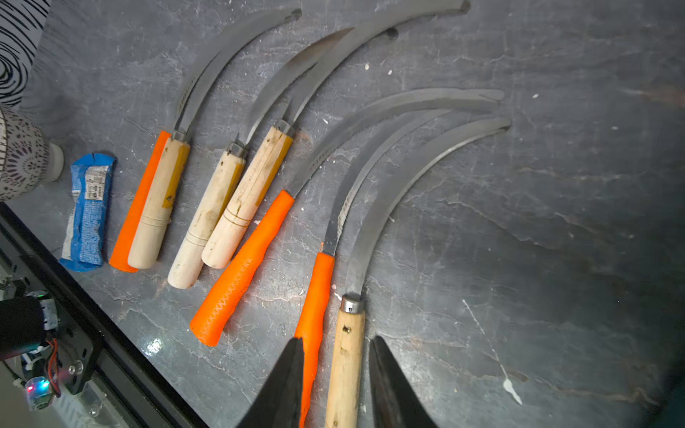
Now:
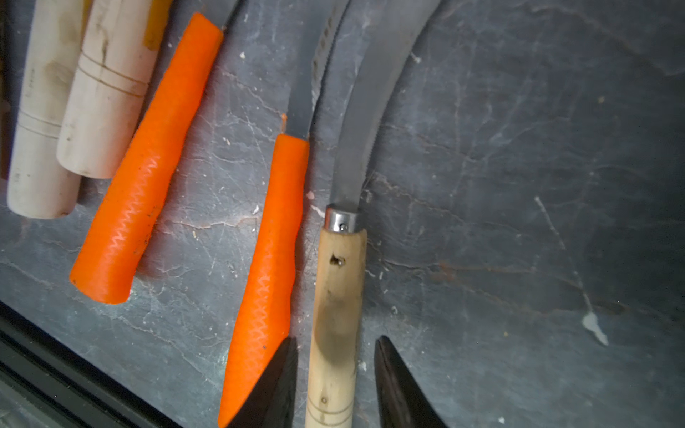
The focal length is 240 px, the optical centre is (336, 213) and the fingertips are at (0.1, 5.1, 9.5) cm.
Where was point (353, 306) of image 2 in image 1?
[355, 359]
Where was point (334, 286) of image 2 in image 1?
[345, 345]
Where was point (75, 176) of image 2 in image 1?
[205, 266]
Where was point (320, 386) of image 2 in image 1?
[333, 413]
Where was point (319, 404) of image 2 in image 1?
[332, 426]
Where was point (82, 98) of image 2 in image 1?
[222, 230]
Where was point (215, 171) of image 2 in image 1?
[280, 267]
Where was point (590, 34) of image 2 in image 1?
[478, 217]
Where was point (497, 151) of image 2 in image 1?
[438, 271]
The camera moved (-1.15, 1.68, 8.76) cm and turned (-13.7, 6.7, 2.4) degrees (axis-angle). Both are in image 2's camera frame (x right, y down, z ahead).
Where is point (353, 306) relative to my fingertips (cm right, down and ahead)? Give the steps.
In image 1: (355, 359)
Lens distortion: small
Without the rotation = (355, 359) rotated by (13.7, -6.7, -2.4) degrees = (331, 289)
Shift in x = 331 − 353 = -22 px
Pixels from centre = 331 − 336 = -5 px
Depth = (focal length × move right − pixels from centre × move ahead) / shift = (240 × (-1.15) − (-5) × 8.76) / (-22) = (-276 − (-43.8)) / (-22) = -232.2 / (-22) = 10.6 cm
Right of the camera ≈ 0.7 cm
Down from the camera ≈ 3.8 cm
From the fingertips = (right, down, depth) − fingertips = (0.7, 3.8, 10.6) − (0.1, 5.1, 9.5) = (0.6, -1.3, 1.1) cm
Is that point where the fingertips would close? maybe
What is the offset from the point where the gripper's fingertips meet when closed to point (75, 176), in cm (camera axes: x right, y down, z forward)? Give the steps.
In image 1: (205, 266)
Lens distortion: small
Without the rotation = (205, 266) rotated by (13.7, -6.7, -2.4) degrees = (171, 216)
Shift in x = 171 − 75 = 96 px
Pixels from centre = 171 − 336 = -165 px
Depth = (focal length × move right − pixels from centre × move ahead) / shift = (240 × (-1.15) − (-165) × 8.76) / 96 = (-276 − (-1445.4)) / 96 = 1169.4 / 96 = 12.2 cm
Right of the camera ≈ -13.4 cm
Down from the camera ≈ -1.8 cm
From the fingertips = (right, down, depth) − fingertips = (-13.4, -1.8, 12.2) − (0.1, 5.1, 9.5) = (-13.5, -6.9, 2.7) cm
Is that point where the fingertips would close? no
